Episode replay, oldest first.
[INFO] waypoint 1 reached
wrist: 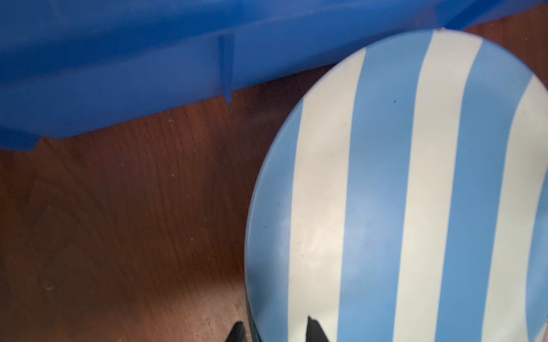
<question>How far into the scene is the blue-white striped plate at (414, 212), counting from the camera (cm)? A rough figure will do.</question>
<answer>The depth is 13 centimetres.</answer>
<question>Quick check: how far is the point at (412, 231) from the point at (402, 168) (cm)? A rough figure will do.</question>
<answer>3 centimetres or so.</answer>
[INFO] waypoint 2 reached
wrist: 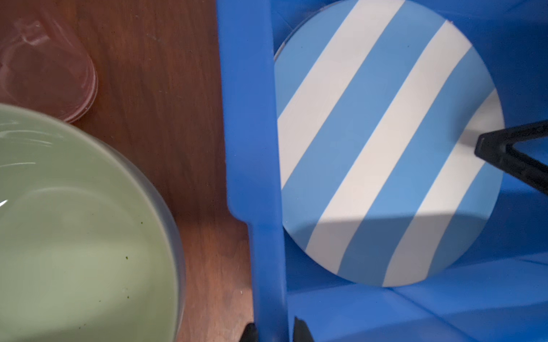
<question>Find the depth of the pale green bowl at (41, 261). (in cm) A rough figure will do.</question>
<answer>That's 15 centimetres.</answer>
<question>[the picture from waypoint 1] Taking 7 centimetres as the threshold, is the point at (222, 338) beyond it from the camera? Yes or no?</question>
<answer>Yes</answer>
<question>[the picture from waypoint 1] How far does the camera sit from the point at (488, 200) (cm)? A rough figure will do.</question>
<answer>14 centimetres, roughly.</answer>
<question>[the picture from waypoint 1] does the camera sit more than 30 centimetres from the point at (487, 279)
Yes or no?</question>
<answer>No</answer>
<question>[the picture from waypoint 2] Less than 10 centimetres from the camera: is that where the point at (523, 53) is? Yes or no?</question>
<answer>No</answer>
